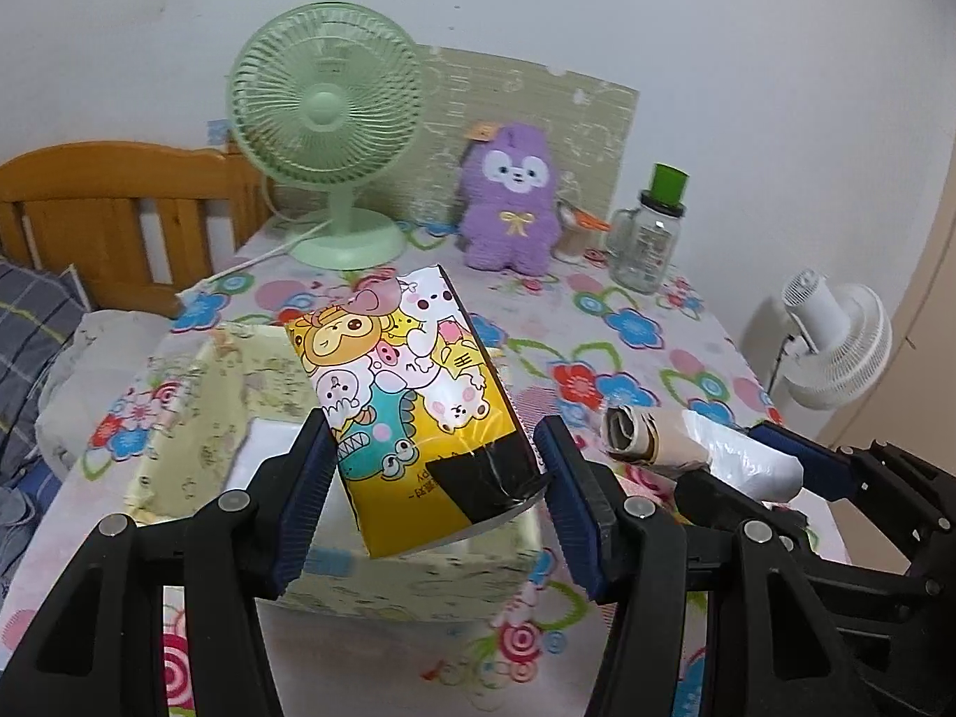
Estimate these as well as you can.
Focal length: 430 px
Which horizontal direction in the frame leads the green desk fan to the purple plush?
right
hey, quick one: if someone slid the green desk fan over to the purple plush, would it be getting closer to the camera or farther from it?
farther
Across the image, toward the green lid, which way does the green desk fan need to go? Left or right?
right
Is a gripper opening of 10 inches too small to fit around the purple plush? True or false?
false
